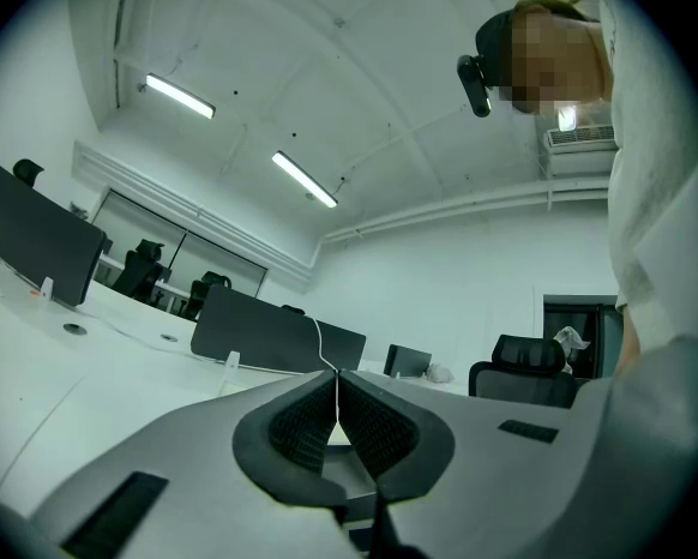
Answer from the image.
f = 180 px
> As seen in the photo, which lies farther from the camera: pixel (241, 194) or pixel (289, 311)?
Pixel (241, 194).
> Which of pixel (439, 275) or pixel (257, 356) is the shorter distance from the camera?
Pixel (257, 356).
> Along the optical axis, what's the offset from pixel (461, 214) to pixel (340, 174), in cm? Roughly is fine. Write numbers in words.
Forty centimetres.
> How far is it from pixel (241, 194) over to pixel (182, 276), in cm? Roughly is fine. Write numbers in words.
One hundred eighty-seven centimetres.
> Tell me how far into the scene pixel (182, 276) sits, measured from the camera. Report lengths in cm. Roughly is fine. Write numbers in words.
Two hundred fifty centimetres.
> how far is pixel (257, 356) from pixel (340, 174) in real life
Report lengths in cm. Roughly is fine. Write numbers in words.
Three hundred six centimetres.
